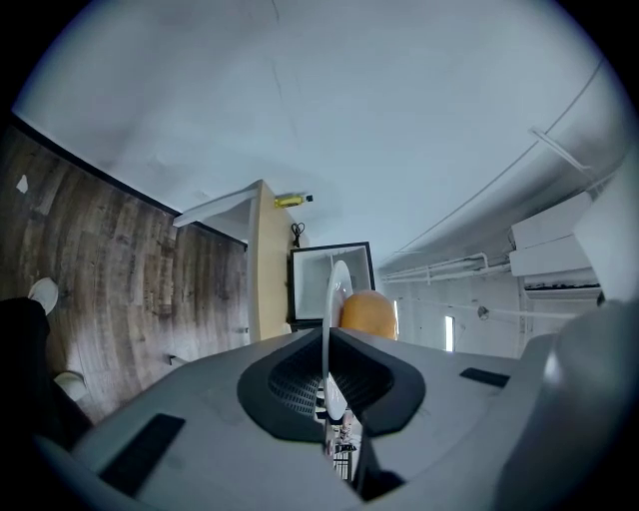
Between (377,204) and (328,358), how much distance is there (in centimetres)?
97.9

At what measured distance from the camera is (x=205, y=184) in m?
0.572

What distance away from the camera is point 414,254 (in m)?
2.758

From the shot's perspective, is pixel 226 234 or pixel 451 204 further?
pixel 226 234

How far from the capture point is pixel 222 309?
113.0 centimetres

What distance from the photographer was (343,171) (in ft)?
2.029

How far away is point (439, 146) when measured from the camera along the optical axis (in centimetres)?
43.4

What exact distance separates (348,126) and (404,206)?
0.733 metres

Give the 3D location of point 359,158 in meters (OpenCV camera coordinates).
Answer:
(0.156, -0.393, 0.542)

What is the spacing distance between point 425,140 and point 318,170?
454mm

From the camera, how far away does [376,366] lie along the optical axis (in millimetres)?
60

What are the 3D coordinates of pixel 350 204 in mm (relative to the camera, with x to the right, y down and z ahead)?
(183, -316, 904)

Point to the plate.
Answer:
[333, 295]

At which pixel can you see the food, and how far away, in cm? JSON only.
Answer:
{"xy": [368, 311], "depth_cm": 12.4}

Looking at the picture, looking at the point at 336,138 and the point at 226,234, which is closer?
the point at 336,138

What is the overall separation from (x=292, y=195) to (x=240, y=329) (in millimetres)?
1379

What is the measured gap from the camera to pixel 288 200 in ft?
2.414

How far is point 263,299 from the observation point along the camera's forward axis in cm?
53.9

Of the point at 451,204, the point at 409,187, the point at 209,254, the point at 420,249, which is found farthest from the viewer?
the point at 420,249
